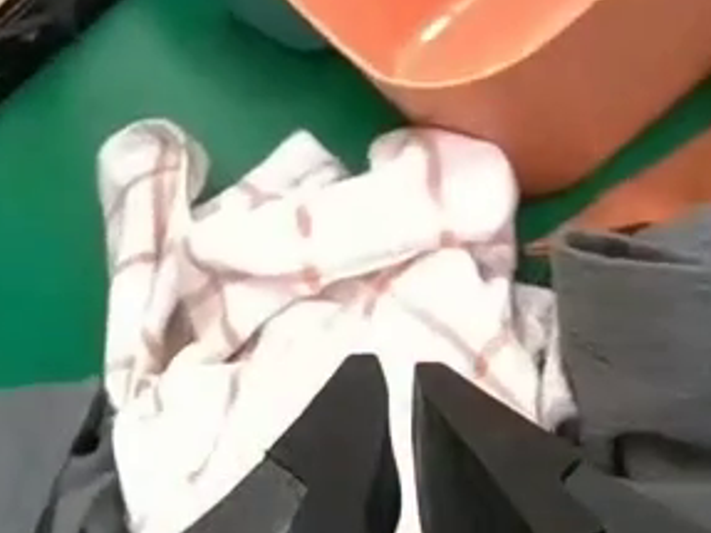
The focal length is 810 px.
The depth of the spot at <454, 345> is 12.4 inches.
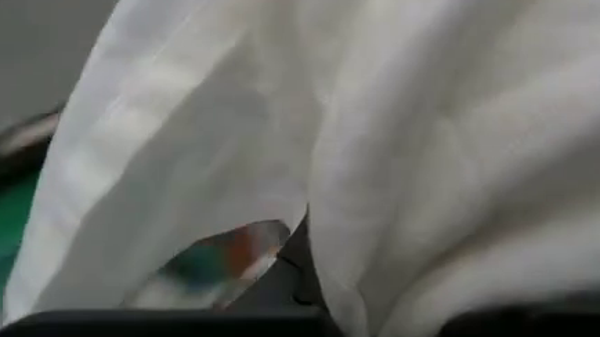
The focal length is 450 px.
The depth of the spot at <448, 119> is 2.8 inches.
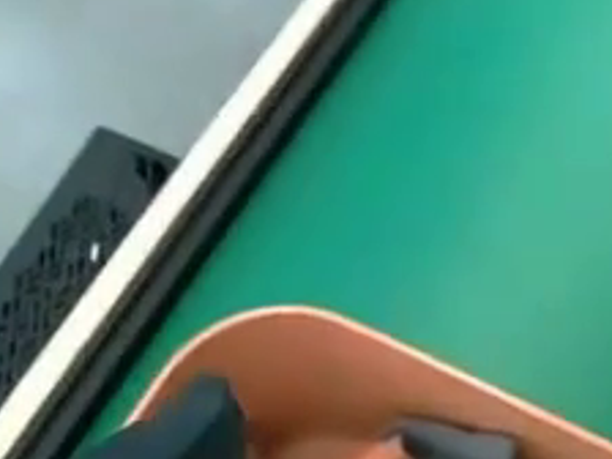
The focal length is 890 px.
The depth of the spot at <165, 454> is 3.2 inches.
